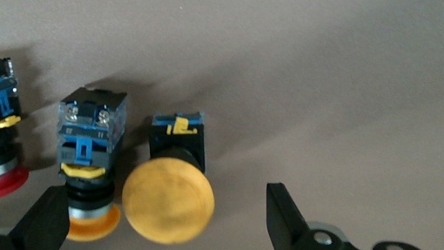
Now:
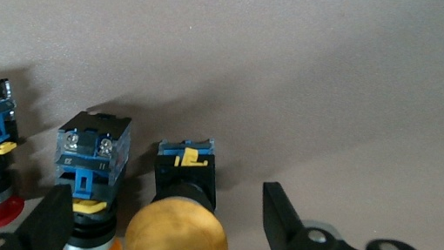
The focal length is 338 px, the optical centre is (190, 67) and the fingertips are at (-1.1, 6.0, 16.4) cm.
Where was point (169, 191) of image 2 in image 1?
[161, 153]
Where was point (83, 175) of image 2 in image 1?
[83, 144]
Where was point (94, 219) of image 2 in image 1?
[94, 184]
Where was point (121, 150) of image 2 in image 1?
[118, 122]
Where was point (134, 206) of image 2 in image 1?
[130, 168]
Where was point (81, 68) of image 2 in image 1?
[79, 47]
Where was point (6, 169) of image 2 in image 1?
[11, 142]
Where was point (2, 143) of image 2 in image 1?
[7, 116]
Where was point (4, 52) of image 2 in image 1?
[6, 33]
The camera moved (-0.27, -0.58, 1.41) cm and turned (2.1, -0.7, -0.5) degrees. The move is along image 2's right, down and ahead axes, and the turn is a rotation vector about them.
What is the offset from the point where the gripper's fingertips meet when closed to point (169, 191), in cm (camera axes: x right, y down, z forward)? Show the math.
Match in image 1: (161, 153)
Lens distortion: small
Without the rotation = (161, 153) rotated by (-2.1, 0.7, 0.5) degrees = (164, 166)
Disparity in y = 166 − 191 = -25 px
Pixels from centre = 166 − 67 = 99 px
Depth = (focal length × move down − pixels from centre × move ahead) / disparity = (338 × (-0.58) − 99 × 1.41) / (-25) = (-196.04 − 139.59) / (-25) = -335.63 / (-25) = 13.4 cm
Right of the camera = (x − centre x) × depth / focal length = (169 − 190) × 13.4 / 338 = -0.8 cm
Down from the camera = (y − centre y) × depth / focal length = (191 − 67) × 13.4 / 338 = 4.9 cm
Offset = (right, down, depth) − fingertips = (-0.8, 4.9, 13.4) − (-1.1, 6.0, 16.4) = (0.3, -1.1, -3.0) cm
Between the fingers? maybe
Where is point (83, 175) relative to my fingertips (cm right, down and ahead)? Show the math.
Match in image 1: (83, 144)
Lens distortion: small
Without the rotation = (83, 144) rotated by (-2.1, 0.7, 0.5) degrees = (86, 156)
Disparity in y = 156 − 175 = -19 px
Pixels from centre = 156 − 67 = 89 px
Depth = (focal length × move down − pixels from centre × move ahead) / disparity = (338 × (-0.58) − 89 × 1.41) / (-19) = (-196.04 − 125.49) / (-19) = -321.53 / (-19) = 16.9 cm
Right of the camera = (x − centre x) × depth / focal length = (83 − 190) × 16.9 / 338 = -5.3 cm
Down from the camera = (y − centre y) × depth / focal length = (175 − 67) × 16.9 / 338 = 5.4 cm
Offset = (right, down, depth) − fingertips = (-5.3, 5.4, 16.9) − (-1.1, 6.0, 16.4) = (-4.2, -0.6, 0.5) cm
Between the fingers? maybe
